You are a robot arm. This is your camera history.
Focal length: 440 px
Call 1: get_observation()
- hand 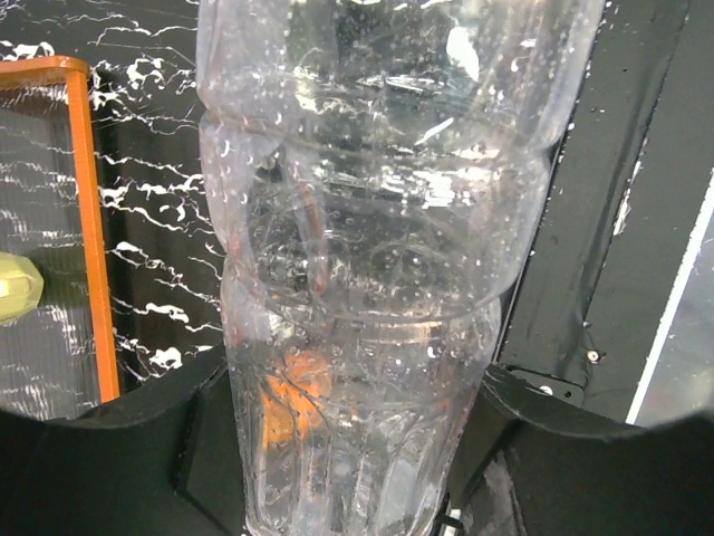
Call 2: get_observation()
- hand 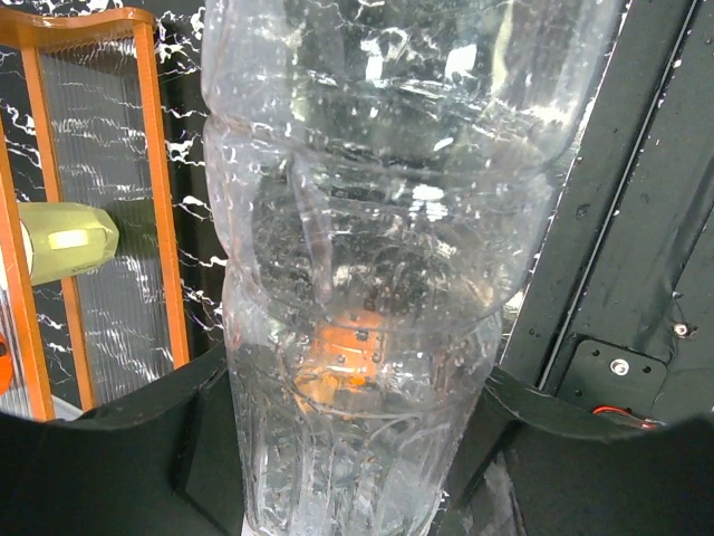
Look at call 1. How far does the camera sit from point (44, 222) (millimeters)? 489 millimetres.
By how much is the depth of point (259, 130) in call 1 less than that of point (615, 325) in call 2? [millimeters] 282 millimetres.
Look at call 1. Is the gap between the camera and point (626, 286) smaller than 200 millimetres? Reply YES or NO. NO.
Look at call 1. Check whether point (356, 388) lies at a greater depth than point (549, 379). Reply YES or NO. NO.
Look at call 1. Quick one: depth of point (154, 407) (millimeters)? 72 millimetres.
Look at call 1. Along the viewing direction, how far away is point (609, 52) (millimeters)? 360 millimetres.
